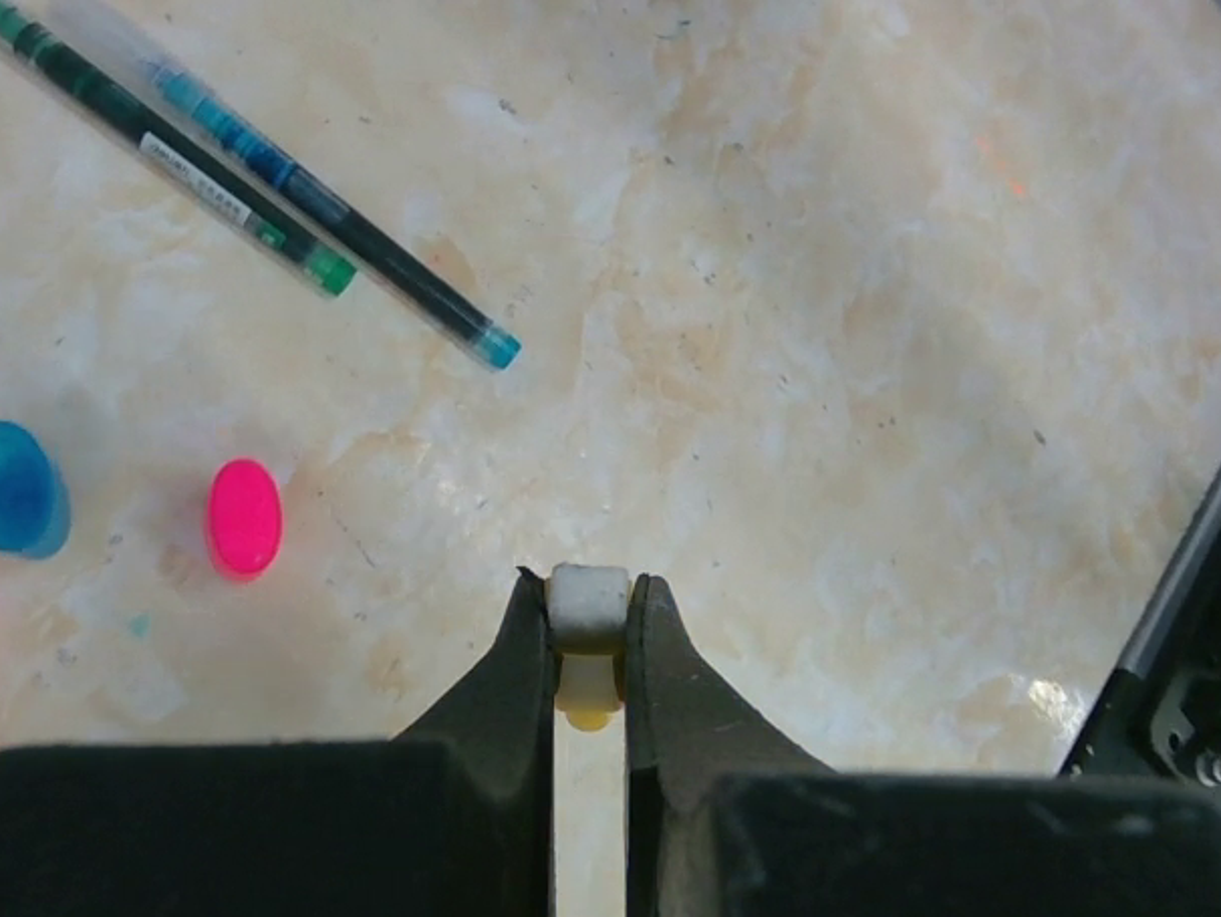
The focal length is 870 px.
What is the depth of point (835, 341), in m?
0.305
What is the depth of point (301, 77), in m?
0.240
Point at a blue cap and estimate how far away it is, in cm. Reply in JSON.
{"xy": [13, 502], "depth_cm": 17.4}
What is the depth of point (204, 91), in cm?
22.1
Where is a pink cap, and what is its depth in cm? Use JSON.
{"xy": [244, 504], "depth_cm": 19.0}
